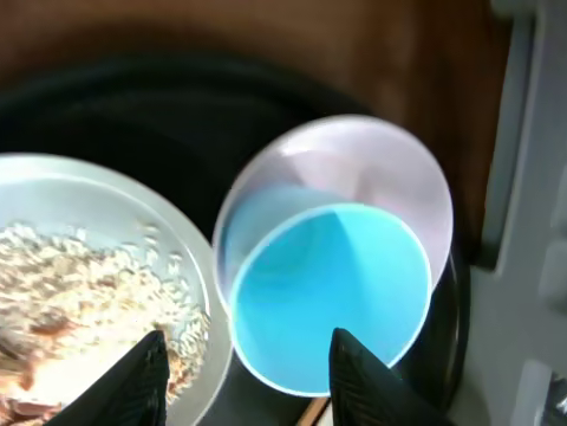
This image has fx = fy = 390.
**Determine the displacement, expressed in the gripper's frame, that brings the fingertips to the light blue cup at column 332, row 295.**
Right: 40 mm / down: 45 mm / forward: 79 mm

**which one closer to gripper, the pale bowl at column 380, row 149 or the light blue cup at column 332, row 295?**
The light blue cup

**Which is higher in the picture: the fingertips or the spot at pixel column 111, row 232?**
The spot at pixel column 111, row 232

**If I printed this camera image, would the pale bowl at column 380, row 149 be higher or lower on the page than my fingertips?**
Higher

